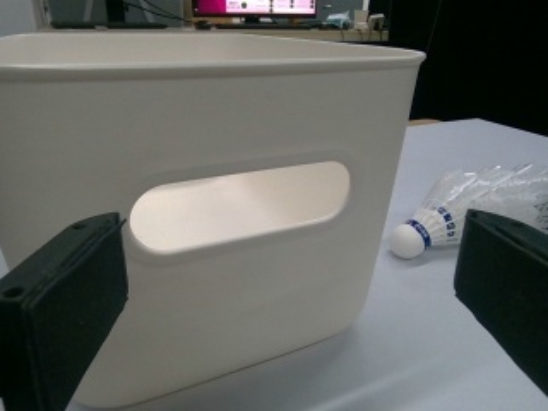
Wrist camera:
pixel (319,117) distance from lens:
13.6 cm
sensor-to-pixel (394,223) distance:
33.9 cm
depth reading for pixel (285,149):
13.5 cm
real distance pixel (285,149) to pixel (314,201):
13.6 cm
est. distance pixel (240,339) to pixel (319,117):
10.7 cm
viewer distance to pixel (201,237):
29.2 cm
